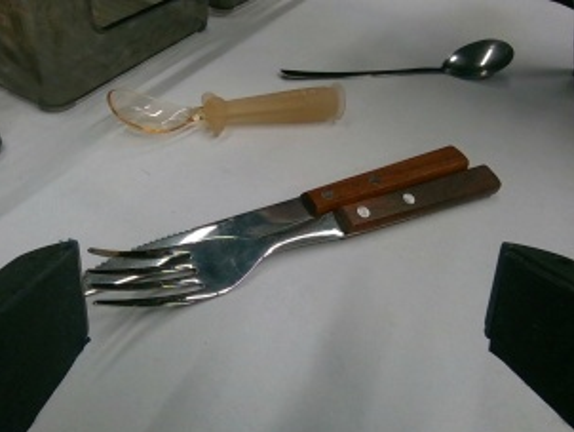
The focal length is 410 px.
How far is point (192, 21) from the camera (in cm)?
28.4
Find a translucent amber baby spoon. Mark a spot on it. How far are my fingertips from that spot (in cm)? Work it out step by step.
Where the fingertips would meet: pixel (284, 256), depth ≈ 11.4 cm
Translucent amber baby spoon: pixel (147, 113), depth ≈ 22.5 cm
Ahead = object depth - fingertip depth = 22.5 - 11.4 = 11.1 cm
Right of the fingertips ≈ -6.5 cm
Down from the fingertips ≈ -7.1 cm
Distance = sqrt(ahead^2 + right^2 + down^2) = sqrt(11.1^2 + (-6.5)^2 + (-7.1)^2) = 14.7 cm
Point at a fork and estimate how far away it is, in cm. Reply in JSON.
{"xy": [189, 273], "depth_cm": 15.8}
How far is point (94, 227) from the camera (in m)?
0.17
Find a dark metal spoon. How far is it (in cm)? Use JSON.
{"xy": [479, 59], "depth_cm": 29.7}
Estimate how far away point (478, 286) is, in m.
0.18
